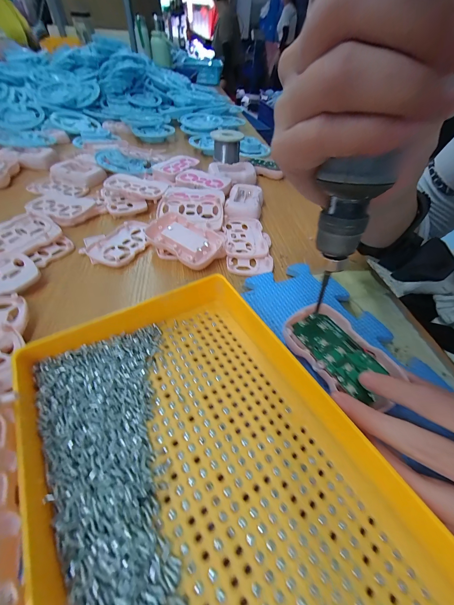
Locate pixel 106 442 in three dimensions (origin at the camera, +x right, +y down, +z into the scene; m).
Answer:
(-0.066, 0.076, 0.128)

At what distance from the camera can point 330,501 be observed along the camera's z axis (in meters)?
0.124

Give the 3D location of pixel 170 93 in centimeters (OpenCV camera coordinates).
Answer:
(-18.3, -67.4, 75.5)

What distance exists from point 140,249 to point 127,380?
0.584 ft

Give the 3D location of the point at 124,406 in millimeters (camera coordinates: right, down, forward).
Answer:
(-63, 64, 143)

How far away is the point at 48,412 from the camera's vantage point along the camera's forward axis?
5.18 inches

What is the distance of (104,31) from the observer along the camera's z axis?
116.9 centimetres

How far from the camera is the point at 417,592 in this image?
10.5cm

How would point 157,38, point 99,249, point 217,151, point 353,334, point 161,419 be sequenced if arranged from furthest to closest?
1. point 157,38
2. point 217,151
3. point 99,249
4. point 353,334
5. point 161,419

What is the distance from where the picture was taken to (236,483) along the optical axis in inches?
5.00

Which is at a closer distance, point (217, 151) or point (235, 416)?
point (235, 416)

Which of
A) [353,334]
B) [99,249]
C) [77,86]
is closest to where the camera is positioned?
[353,334]

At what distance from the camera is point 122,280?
25.6 cm

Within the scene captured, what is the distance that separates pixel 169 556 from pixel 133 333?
12.6cm

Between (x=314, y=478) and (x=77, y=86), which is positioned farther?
(x=77, y=86)

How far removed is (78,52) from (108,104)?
0.171 m

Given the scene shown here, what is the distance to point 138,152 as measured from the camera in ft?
1.504

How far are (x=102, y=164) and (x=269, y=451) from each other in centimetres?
49.1

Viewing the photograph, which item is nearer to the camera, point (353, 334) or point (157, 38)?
point (353, 334)

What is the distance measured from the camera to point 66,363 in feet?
0.501

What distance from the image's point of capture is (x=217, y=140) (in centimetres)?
42.1

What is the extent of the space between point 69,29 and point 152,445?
5.986 ft

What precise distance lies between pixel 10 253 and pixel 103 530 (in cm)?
27.9
